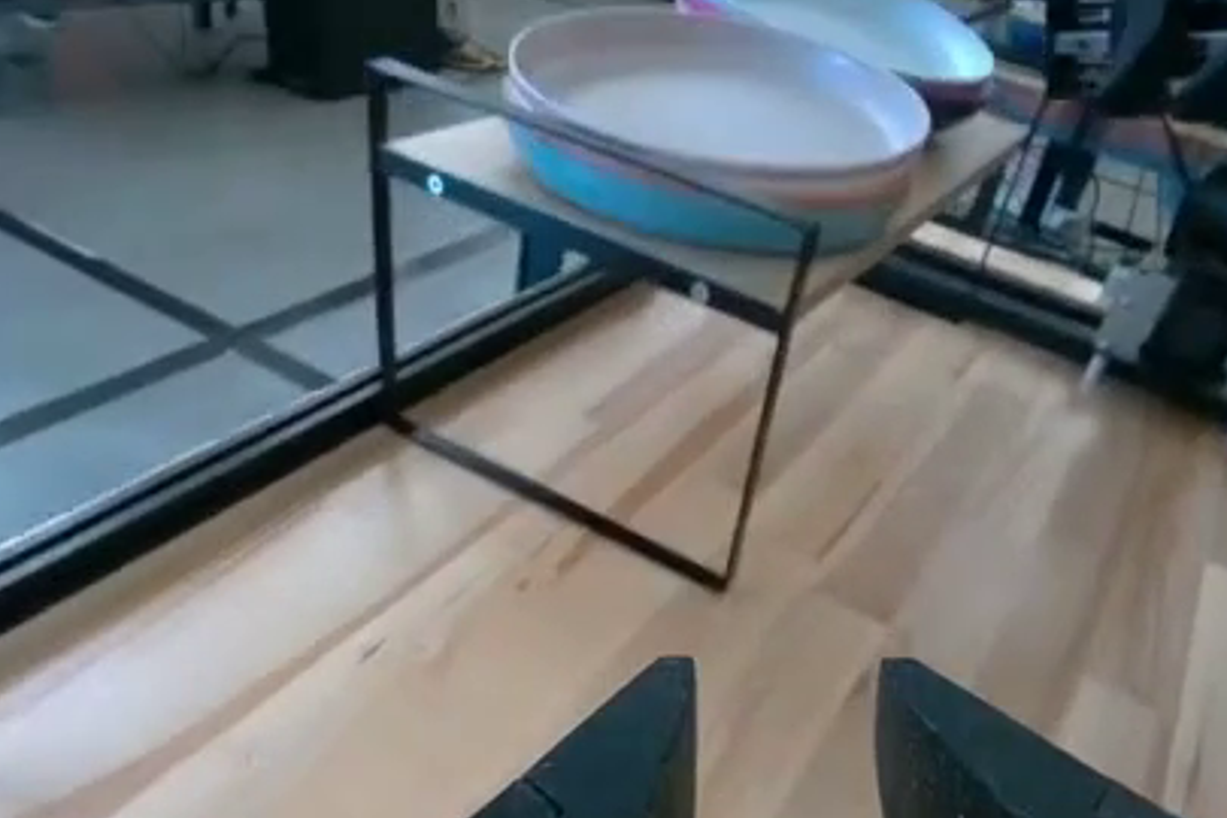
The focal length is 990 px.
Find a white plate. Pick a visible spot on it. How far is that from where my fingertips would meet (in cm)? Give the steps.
Where the fingertips would meet: at (800, 704), depth ≈ 11.0 cm
White plate: at (707, 89), depth ≈ 46.8 cm
Forward = object depth − fingertip depth = 46.8 − 11.0 = 35.8 cm
Right of the fingertips ≈ -1.1 cm
Down from the fingertips ≈ -23.1 cm
Total distance = √(forward² + right² + down²) = √(35.8² + (-1.1)² + (-23.1)²) = 42.6 cm
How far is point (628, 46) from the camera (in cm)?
47.2
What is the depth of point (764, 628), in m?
0.44
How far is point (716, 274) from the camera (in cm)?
37.0
